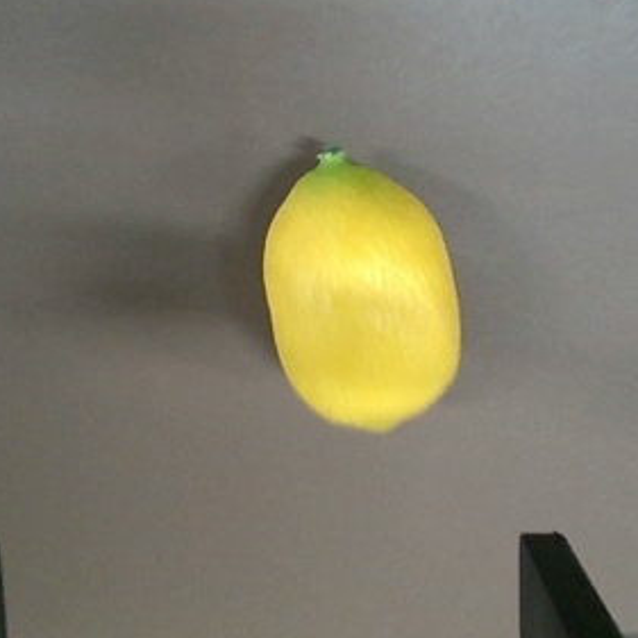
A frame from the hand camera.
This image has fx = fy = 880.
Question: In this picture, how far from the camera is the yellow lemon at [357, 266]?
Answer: The yellow lemon at [357, 266] sits about 26.1 centimetres away.

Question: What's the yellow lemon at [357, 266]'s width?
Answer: That'd be about 5.8 centimetres.

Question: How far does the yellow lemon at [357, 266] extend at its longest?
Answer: I make the yellow lemon at [357, 266] about 9.4 centimetres.

